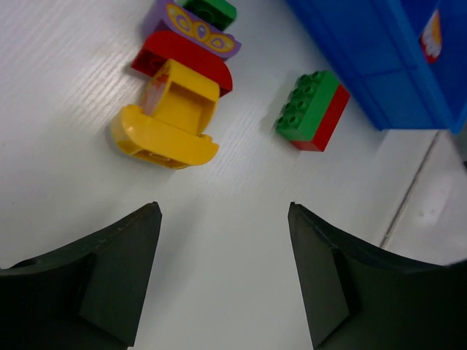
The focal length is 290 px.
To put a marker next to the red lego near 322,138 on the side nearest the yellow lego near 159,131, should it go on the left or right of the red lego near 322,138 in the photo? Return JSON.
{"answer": "left"}

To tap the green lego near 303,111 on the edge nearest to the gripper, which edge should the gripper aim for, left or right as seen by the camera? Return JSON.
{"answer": "left"}

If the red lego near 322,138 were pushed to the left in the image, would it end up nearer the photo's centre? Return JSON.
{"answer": "yes"}

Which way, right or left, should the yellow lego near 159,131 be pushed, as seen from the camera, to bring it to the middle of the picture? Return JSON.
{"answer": "right"}

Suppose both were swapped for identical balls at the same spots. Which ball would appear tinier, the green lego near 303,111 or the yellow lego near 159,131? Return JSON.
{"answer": "the green lego"}

